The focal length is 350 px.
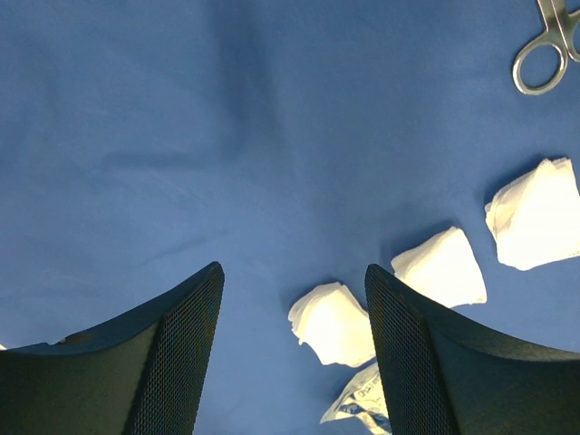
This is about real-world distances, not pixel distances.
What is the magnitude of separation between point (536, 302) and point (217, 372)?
0.265 metres

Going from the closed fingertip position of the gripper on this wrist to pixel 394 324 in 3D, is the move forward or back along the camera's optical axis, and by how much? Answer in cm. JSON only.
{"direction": "back", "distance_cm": 4.5}

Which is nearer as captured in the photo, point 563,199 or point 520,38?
point 520,38

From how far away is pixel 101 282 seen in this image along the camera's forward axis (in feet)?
0.841

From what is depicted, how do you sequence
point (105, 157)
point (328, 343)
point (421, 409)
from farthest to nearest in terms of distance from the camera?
point (328, 343) → point (105, 157) → point (421, 409)

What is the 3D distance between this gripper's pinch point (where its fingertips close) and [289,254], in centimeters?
9.5

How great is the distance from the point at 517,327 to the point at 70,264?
0.343 metres

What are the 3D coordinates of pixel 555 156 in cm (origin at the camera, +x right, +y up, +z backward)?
(15.4, 3.8, -20.8)

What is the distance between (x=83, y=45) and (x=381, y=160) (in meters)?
0.170

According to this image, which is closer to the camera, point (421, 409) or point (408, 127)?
point (421, 409)

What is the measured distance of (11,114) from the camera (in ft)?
0.638

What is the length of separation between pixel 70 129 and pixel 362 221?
182 millimetres

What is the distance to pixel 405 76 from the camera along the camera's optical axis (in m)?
0.186

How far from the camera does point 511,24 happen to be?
0.569 feet

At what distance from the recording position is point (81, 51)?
17.9 cm

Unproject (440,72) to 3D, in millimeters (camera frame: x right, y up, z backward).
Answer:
(76, 78, -185)

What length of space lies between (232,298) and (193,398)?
159mm

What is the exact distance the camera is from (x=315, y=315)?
24.9 centimetres

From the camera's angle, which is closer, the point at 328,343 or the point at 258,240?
the point at 258,240

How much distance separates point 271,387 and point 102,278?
0.173 metres

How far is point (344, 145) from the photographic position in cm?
20.5

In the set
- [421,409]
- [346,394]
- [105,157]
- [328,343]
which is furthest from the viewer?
[346,394]

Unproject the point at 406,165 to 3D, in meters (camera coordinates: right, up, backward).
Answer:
(0.066, 0.033, -0.211)

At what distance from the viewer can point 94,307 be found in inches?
10.59

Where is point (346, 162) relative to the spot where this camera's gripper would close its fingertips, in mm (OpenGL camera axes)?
(31, 55, -62)

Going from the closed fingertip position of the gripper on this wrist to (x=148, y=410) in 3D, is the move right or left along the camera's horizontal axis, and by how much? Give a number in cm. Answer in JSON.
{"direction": "left", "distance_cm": 3.0}

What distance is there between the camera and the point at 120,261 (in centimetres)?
24.7
